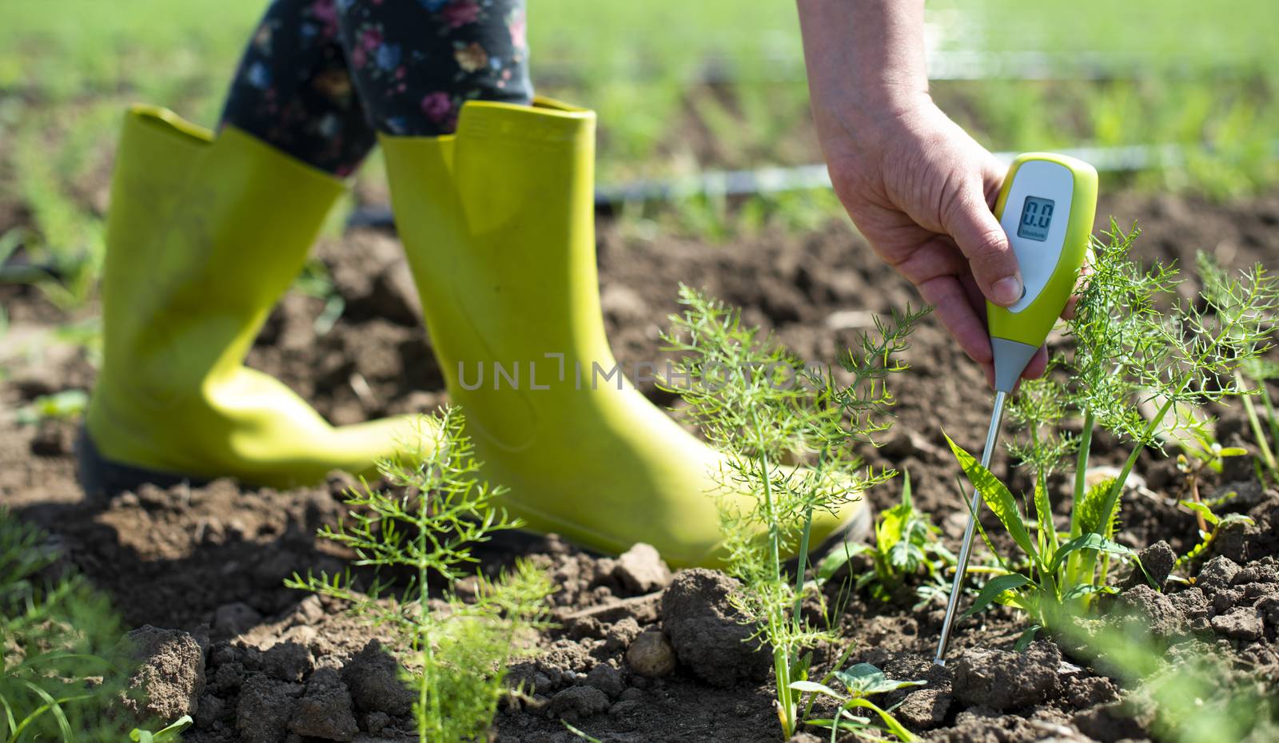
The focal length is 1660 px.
Estimate the physical length of the green sprout located at (x=761, y=448) from the picture. Give it in inches. No need to be exact. Format: JSON
=> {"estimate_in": 8}
depth from camera for the green sprout located at (x=761, y=448)
Give it in inches. No need to be exact. Format: JSON
=> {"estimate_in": 32}
Along the viewing direction, how far away is the yellow rubber boot located at (x=547, y=335) (inches)? No need to be exact. Format: JSON
=> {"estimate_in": 40}
